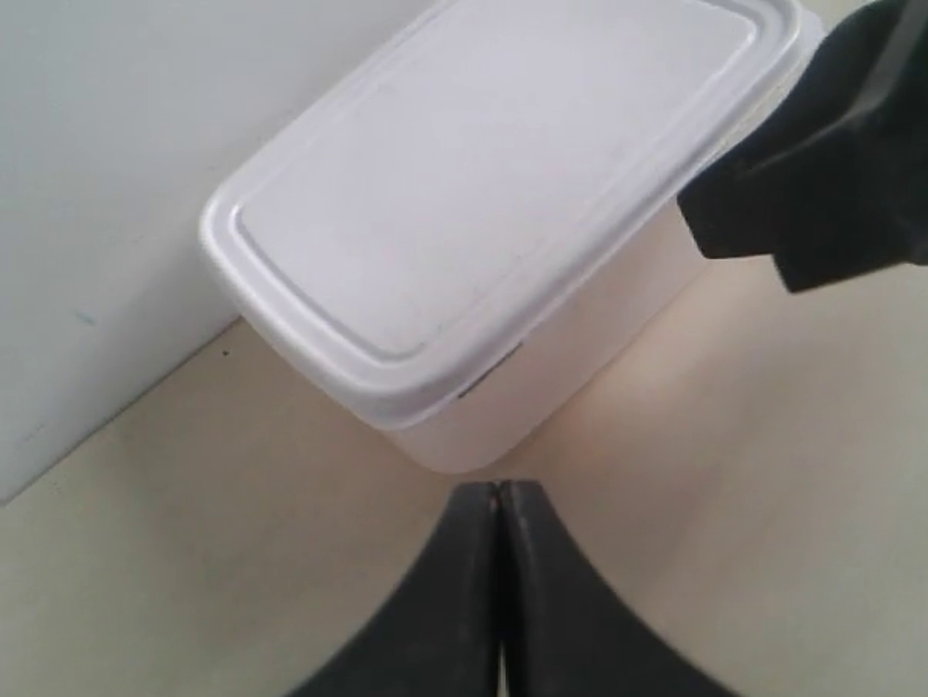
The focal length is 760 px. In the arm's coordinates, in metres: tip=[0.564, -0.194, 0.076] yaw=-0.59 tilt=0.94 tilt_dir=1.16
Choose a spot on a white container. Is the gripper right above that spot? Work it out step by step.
White container: pixel (494, 170)
Going straight down, the gripper lands at: (587, 655)
Gap right in the image ~ -0.012 m
Gap up in the image ~ 0.126 m
Image right, in the arm's axes = (cos(yaw), sin(yaw)) = (cos(-0.59), sin(-0.59)) = (0.831, -0.556)
Image up, in the arm's axes = (-sin(yaw), cos(yaw)) = (0.556, 0.831)
Move = gap right * image right + gap up * image up = -0.012 * (0.831, -0.556) + 0.126 * (0.556, 0.831) = (0.060, 0.111) m
Goal = tip + move = (0.564, -0.194) + (0.060, 0.111) = (0.624, -0.083) m
Length of the move = sqrt(0.060**2 + 0.111**2) = 0.126 m
Lined up (within 0.02 m)? 0.126 >= 0.02, so no
